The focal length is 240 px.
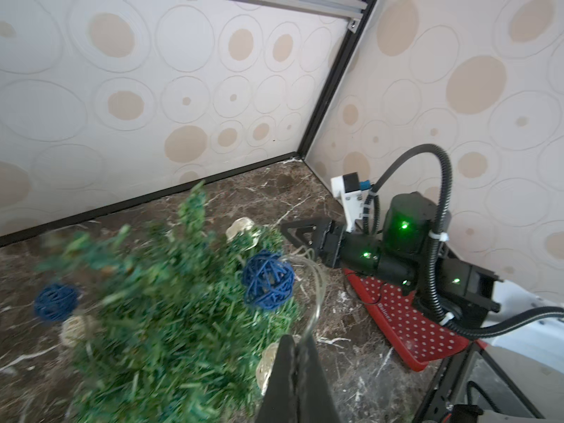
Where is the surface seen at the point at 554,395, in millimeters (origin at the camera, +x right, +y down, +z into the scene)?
(656, 413, 526)

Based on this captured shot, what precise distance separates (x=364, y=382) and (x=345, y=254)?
332 millimetres

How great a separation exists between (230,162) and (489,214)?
694 mm

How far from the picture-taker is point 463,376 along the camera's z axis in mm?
554

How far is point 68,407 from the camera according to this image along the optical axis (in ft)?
1.209

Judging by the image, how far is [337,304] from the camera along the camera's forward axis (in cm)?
57.9

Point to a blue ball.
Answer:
(268, 282)

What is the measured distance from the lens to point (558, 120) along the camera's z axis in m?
0.397

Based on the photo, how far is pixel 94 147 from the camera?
48.2 centimetres

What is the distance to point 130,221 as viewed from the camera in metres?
0.554

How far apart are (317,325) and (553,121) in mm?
591

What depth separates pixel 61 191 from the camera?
50.4 cm

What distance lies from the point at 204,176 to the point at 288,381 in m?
0.701

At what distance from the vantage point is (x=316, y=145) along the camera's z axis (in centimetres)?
87.8

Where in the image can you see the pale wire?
[318, 307]

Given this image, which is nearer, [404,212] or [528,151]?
[404,212]

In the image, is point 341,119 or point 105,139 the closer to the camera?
point 105,139

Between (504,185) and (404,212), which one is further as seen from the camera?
(504,185)

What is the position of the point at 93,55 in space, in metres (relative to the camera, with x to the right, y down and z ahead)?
(-0.286, -0.222, 0.379)
